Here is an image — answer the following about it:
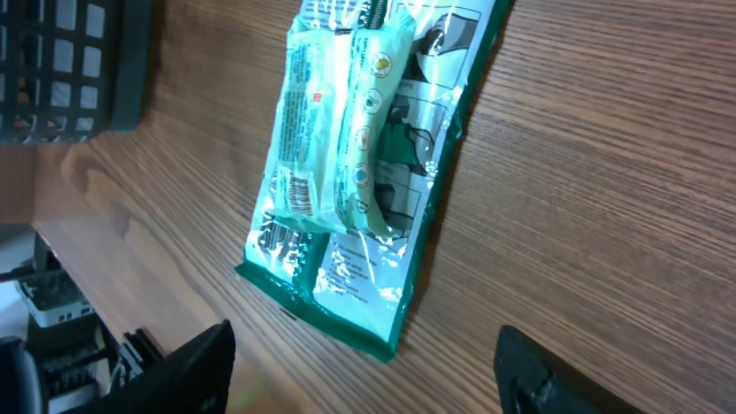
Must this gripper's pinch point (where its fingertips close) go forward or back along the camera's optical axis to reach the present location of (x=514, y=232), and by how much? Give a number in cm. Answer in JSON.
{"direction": "forward", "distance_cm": 9.7}

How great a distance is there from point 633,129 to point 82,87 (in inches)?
16.92

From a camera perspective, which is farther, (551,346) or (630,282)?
(551,346)

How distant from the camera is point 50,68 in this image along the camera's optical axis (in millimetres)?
320

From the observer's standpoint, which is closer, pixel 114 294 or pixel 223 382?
pixel 223 382

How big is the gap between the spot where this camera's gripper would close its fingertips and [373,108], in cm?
12.5

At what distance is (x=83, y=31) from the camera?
33.1cm

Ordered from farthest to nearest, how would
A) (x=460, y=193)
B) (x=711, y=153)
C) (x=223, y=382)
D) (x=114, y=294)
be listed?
(x=114, y=294)
(x=460, y=193)
(x=711, y=153)
(x=223, y=382)

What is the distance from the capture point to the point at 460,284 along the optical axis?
0.21m

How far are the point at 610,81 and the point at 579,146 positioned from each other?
30 mm

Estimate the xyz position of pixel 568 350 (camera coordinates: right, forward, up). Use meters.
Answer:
(0.100, 0.181, -0.070)

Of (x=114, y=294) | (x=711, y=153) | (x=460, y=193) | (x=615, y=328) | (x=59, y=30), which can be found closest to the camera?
(x=711, y=153)

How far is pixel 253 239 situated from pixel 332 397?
13.0cm

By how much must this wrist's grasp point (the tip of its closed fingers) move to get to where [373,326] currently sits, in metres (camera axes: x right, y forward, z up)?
(0.006, 0.141, -0.041)

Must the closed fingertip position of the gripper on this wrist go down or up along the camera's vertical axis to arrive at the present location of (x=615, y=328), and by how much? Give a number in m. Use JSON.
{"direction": "down", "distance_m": 0.021}

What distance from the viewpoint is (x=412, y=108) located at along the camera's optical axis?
0.21 meters

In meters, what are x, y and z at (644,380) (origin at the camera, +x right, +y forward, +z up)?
(0.124, 0.164, -0.077)

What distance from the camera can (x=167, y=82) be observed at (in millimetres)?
371

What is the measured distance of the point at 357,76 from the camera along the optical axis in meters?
0.19

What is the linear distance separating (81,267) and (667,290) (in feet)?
2.19

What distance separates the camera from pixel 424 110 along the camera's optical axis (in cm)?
20.0

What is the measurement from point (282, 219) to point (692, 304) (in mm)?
206

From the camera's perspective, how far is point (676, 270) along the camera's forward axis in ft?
0.51

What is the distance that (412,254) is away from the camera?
21.4 cm

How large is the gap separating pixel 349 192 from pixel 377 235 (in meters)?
0.03

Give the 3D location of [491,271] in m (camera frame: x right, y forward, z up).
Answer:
(0.068, 0.200, -0.035)
